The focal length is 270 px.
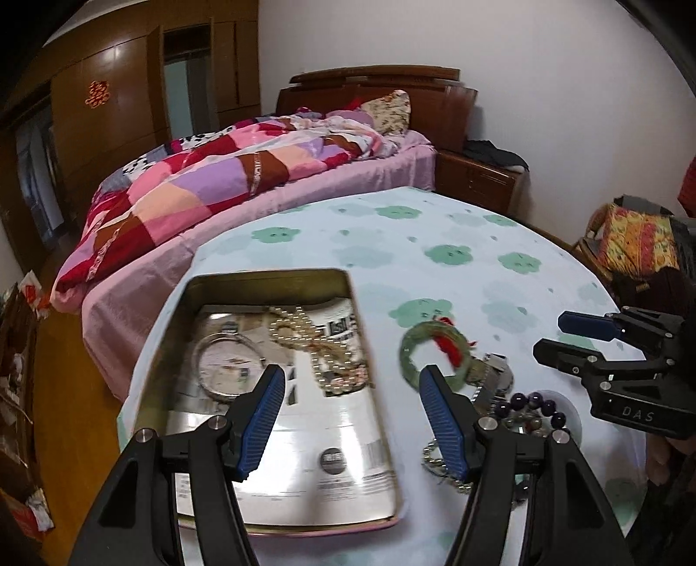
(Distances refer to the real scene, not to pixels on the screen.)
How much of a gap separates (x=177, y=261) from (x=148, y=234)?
0.427ft

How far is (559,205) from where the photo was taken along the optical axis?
1.321 meters

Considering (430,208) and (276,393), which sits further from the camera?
(430,208)

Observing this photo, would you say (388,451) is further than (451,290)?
No

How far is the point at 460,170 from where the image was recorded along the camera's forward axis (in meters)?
1.387

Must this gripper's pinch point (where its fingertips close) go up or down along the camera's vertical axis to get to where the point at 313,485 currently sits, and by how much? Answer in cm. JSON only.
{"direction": "down", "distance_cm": 7.8}

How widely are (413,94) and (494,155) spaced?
0.692 m

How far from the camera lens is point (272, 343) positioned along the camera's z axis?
22.0cm

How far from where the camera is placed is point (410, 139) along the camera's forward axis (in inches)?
56.57

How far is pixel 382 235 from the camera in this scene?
0.355 metres

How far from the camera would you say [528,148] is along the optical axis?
49.88 inches

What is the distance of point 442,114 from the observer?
135.2 centimetres

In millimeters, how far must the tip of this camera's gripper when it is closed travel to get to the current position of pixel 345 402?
64

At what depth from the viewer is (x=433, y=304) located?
265mm

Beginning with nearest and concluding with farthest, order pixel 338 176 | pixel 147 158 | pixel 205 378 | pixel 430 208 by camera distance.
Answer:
pixel 205 378 → pixel 430 208 → pixel 338 176 → pixel 147 158

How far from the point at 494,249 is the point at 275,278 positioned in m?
0.294

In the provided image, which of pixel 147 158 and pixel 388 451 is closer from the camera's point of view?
pixel 388 451

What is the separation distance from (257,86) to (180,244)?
3.233m

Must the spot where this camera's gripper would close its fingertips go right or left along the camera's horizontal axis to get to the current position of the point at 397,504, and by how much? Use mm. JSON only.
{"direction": "right", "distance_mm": 27}

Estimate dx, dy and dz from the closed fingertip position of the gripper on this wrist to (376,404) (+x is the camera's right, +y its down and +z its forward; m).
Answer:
(0.018, 0.037, 0.045)

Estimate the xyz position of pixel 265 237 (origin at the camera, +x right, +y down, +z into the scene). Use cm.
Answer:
(-11.6, -8.6, 34.4)

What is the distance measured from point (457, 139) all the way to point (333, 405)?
177.8 cm

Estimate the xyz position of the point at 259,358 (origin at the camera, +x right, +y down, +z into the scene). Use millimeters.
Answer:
(-75, 47, 207)

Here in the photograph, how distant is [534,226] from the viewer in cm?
154.0

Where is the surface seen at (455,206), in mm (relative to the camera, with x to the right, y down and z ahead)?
(182, -163, 423)

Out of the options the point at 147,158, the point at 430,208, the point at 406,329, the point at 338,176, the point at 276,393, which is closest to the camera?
the point at 276,393
